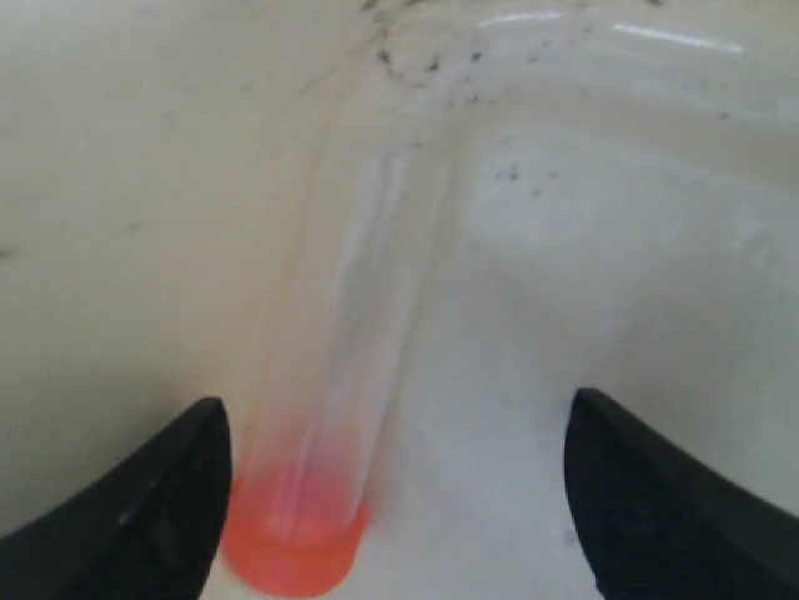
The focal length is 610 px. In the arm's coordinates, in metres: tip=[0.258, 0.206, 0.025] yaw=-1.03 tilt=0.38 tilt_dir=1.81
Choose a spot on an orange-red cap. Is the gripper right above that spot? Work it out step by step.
Orange-red cap: at (295, 536)
Going straight down, the gripper lands at: (427, 394)
Error right in the image: about -0.022 m
Error up in the image: about -0.029 m
Image right, in the arm's axes = (cos(yaw), sin(yaw)) = (cos(-1.03), sin(-1.03)) = (0.515, -0.857)
Image up, in the arm's axes = (-sin(yaw), cos(yaw)) = (0.857, 0.515)
Move = error right * image right + error up * image up = -0.022 * (0.515, -0.857) + (-0.029) * (0.857, 0.515) = (-0.036, 0.004) m
Target = tip + move = (0.258, 0.206) + (-0.036, 0.004) = (0.222, 0.210) m
Distance to move = sqrt((-0.036)^2 + 0.004^2) = 0.036 m
Lined up (within 0.02 m)? 0.036 >= 0.02, so no
